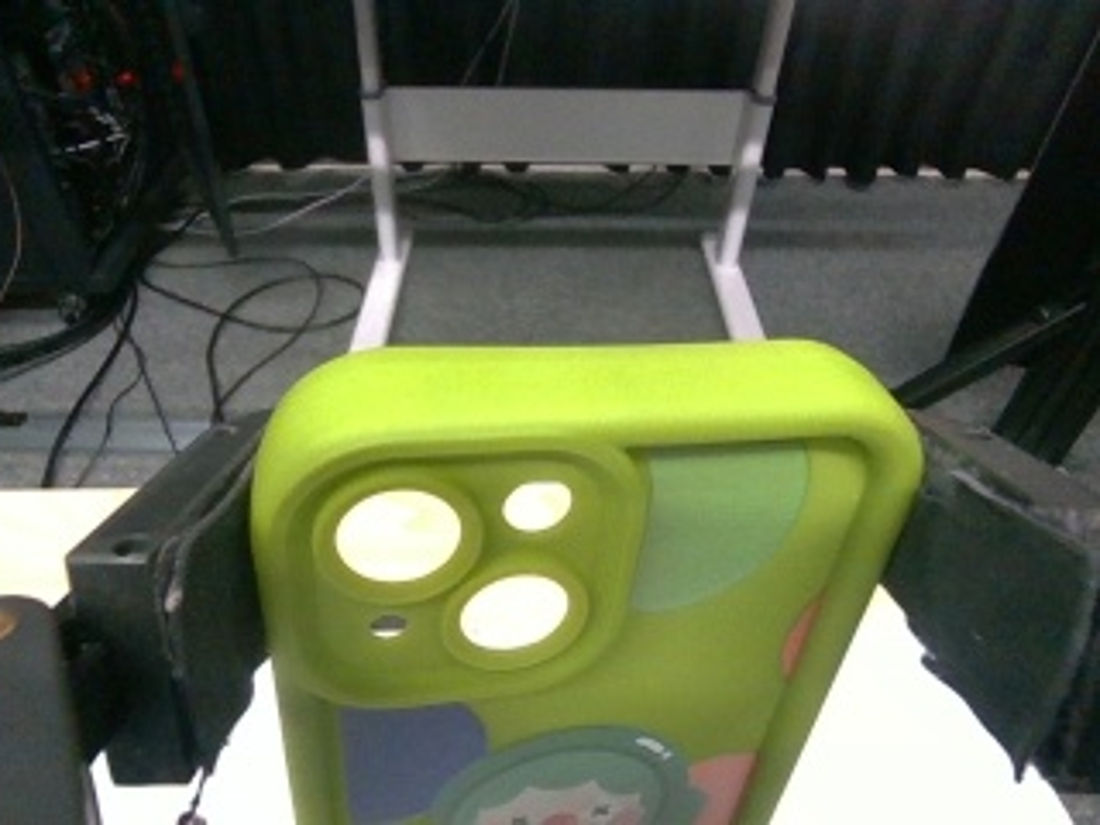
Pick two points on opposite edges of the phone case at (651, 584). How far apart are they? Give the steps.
True span ~ 6.9 cm
Endpoints: (263, 591), (879, 580)
Span in the image = sqrt((879 - 263)**2 + (591 - 580)**2) = 616 px
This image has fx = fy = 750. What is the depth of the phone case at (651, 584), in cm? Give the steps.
Distance from the camera = focal length * true span / span in the image = 750 * 6.9 / 616 = 8.4 cm
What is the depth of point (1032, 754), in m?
0.072
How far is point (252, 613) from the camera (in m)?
0.079
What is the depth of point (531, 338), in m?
1.524
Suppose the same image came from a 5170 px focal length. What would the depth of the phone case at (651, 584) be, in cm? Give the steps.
Distance from the camera = focal length * true span / span in the image = 5170 * 6.9 / 616 = 57.9 cm
